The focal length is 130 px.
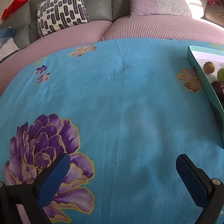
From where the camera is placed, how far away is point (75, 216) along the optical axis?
3.98 inches

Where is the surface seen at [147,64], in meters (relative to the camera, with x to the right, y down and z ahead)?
(0.072, -0.098, 0.243)

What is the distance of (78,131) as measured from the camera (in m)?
0.171

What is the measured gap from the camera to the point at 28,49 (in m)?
0.607

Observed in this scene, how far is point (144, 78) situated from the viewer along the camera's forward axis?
0.714 feet

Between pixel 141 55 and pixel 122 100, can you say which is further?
pixel 141 55

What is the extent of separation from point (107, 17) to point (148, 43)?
27.16 inches

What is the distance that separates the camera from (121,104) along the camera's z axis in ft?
0.619

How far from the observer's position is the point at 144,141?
0.475 feet

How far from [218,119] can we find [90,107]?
0.623 feet

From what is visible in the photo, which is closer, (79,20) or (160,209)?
(160,209)

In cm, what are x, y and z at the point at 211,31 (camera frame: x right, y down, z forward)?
(42.8, -36.7, 34.3)

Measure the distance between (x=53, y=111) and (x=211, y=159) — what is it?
250mm

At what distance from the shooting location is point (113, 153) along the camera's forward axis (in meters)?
0.143

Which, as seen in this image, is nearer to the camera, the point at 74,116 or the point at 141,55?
the point at 74,116

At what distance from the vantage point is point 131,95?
19.6 centimetres

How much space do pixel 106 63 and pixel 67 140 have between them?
0.189 meters

